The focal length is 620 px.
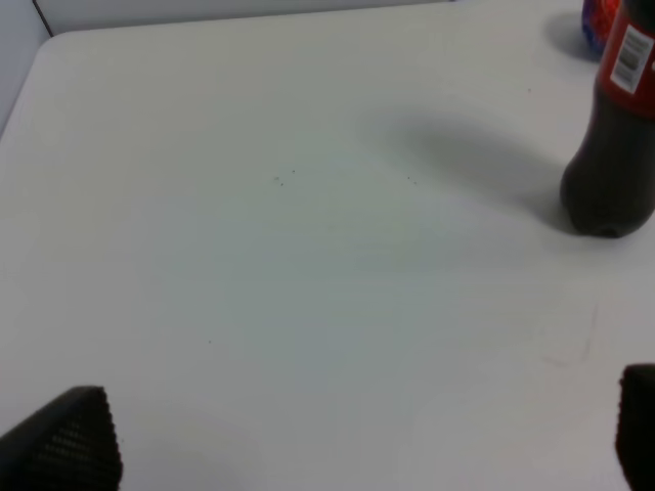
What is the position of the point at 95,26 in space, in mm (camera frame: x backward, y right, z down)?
(-606, -223, -208)

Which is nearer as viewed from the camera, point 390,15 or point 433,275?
point 433,275

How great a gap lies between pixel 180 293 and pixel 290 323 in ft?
0.252

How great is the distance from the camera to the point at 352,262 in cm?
40.9

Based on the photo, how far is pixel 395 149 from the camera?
478mm

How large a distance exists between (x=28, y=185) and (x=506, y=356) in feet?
1.206

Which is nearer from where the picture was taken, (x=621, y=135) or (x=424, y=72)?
(x=621, y=135)

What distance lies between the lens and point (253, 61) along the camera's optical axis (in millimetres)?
564

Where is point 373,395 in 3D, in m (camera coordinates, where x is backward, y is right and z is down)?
(-0.350, 0.026, 0.086)

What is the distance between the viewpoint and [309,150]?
0.483 metres

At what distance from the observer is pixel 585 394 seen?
0.341 metres

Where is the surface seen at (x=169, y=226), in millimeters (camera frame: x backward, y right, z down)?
(-441, -111, -11)

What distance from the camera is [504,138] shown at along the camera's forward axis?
47.9cm

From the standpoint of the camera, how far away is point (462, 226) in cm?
42.3

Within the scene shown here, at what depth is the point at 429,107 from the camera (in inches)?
20.01

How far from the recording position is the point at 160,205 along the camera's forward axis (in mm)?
456

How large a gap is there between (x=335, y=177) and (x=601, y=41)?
252 millimetres

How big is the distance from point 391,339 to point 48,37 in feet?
1.543

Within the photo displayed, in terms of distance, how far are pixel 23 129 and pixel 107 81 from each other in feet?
0.276

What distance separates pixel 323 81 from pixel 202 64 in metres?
0.116
